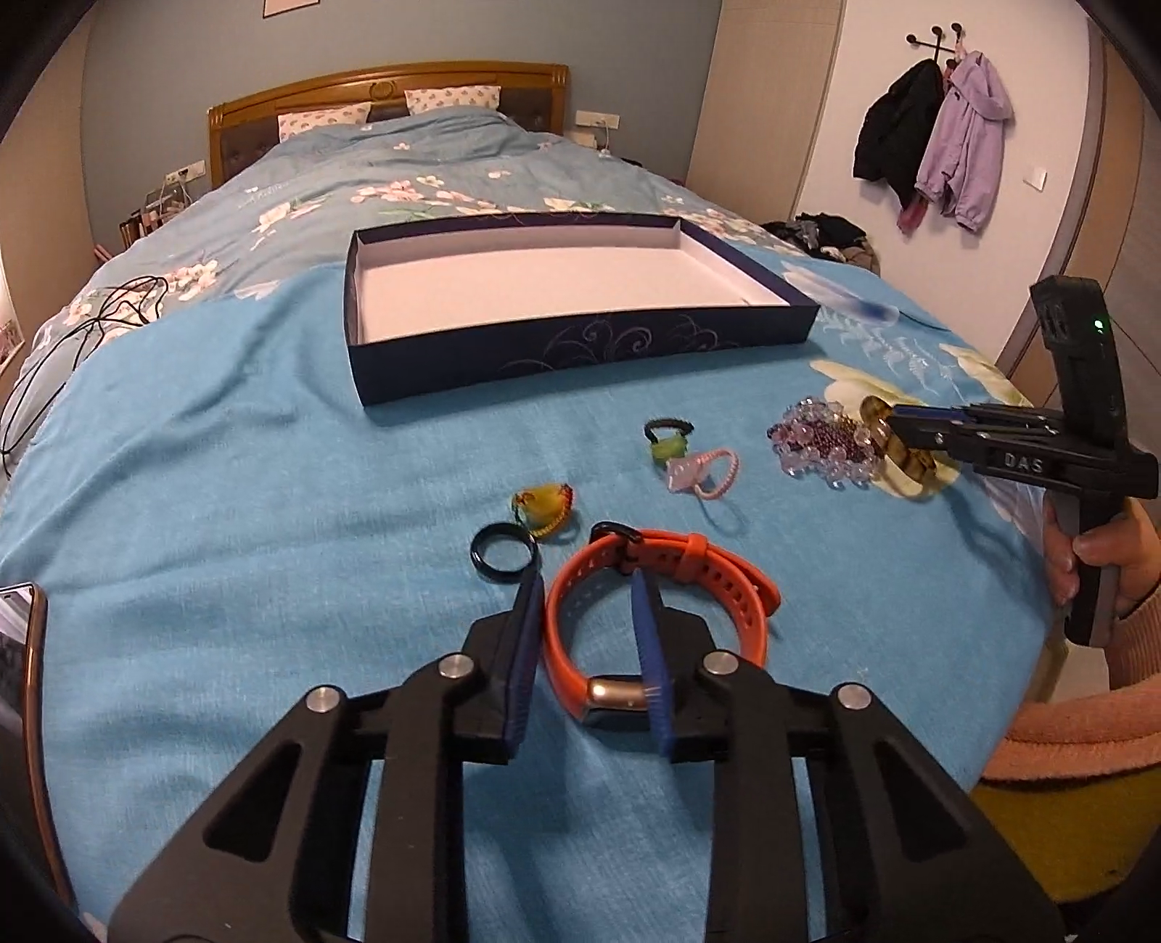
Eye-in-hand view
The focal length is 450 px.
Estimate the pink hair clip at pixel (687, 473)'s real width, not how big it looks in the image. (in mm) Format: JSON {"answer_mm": 20}
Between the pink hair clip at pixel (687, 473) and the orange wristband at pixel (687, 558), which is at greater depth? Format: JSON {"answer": "pink hair clip"}
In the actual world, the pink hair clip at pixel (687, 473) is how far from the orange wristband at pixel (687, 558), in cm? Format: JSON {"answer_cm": 4.7}
